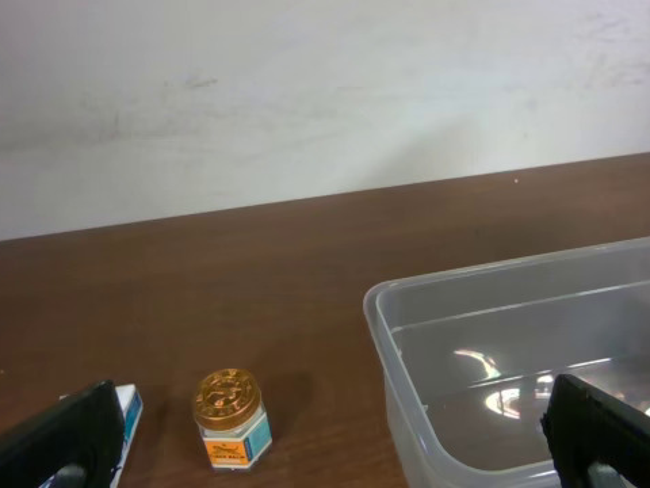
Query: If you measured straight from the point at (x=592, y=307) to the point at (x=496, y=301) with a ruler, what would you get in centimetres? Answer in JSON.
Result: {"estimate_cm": 7.5}
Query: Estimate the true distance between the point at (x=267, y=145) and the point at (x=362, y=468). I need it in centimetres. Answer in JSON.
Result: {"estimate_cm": 43.3}
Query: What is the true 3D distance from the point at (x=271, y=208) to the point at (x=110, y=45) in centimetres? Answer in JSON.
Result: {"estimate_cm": 26.9}
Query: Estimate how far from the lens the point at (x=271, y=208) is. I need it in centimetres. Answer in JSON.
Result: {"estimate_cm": 61.2}
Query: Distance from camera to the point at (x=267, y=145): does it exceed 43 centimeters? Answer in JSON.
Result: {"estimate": true}
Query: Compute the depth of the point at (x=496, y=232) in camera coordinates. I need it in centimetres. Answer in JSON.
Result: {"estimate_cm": 50.3}
